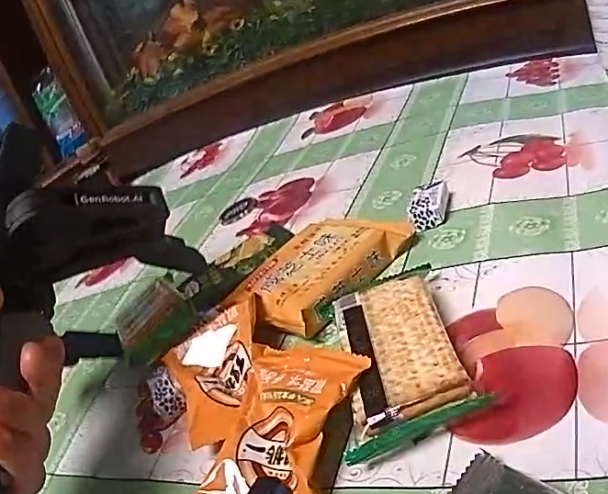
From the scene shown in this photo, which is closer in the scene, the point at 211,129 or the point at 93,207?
the point at 93,207

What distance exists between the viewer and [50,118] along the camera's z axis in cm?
162.8

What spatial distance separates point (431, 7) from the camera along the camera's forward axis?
1152 mm

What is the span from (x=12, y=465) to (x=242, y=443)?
10.0 centimetres

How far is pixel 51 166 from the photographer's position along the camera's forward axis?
5.538 feet

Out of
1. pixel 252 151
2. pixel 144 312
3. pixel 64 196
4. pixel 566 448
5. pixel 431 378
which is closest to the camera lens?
pixel 566 448

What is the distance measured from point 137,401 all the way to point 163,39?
132.3 centimetres

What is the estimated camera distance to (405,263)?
0.32m

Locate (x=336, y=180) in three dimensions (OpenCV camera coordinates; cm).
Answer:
(2.6, -5.5, 46.5)

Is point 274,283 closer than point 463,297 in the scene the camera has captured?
No

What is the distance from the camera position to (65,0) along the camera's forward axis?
1.47m

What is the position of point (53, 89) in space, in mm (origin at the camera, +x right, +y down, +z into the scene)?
(-782, -491, 1567)

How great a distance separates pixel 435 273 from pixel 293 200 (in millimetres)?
195

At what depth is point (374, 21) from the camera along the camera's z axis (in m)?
1.23

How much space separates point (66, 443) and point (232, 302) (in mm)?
143

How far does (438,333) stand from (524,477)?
3.05 inches

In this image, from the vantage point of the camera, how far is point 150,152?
5.150 ft

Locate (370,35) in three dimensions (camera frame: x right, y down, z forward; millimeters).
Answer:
(126, -476, 1205)

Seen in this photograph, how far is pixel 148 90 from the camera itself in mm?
1527

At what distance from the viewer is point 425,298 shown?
0.821 ft

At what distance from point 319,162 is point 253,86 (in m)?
0.92

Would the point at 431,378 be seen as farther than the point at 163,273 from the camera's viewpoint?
No

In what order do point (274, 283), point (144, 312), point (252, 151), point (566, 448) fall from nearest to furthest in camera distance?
point (566, 448), point (274, 283), point (144, 312), point (252, 151)
